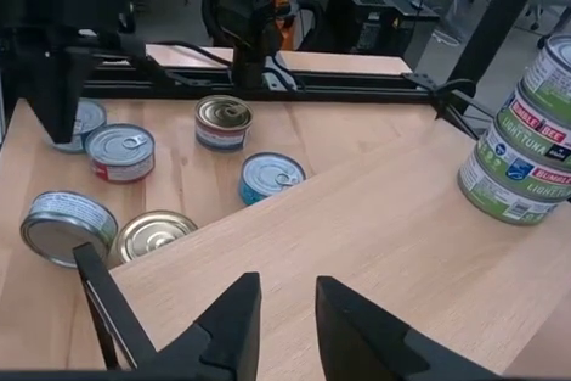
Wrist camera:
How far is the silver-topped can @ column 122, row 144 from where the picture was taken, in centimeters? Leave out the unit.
50.3
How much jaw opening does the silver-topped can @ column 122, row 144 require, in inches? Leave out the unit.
3.1
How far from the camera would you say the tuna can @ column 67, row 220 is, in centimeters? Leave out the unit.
35.8
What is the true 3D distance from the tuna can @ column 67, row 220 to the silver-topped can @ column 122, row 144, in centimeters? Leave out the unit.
17.5
